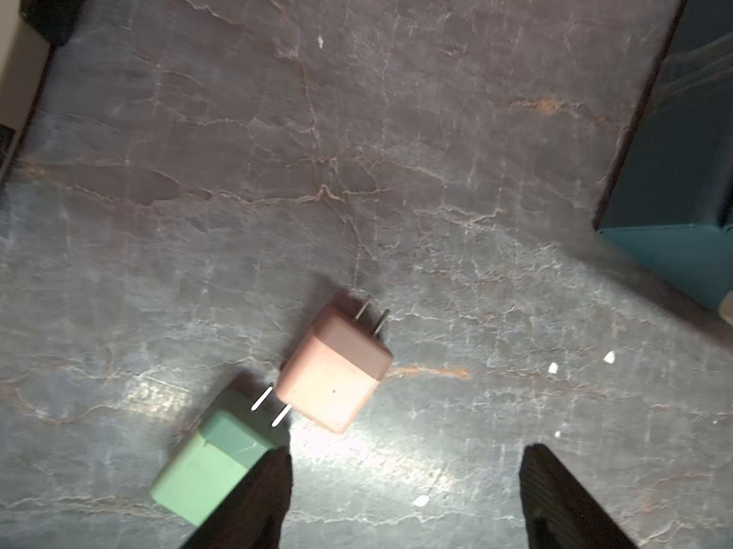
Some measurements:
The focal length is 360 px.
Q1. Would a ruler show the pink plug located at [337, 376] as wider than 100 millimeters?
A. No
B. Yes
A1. A

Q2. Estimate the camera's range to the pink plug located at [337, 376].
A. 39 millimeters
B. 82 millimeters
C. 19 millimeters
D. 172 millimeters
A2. D

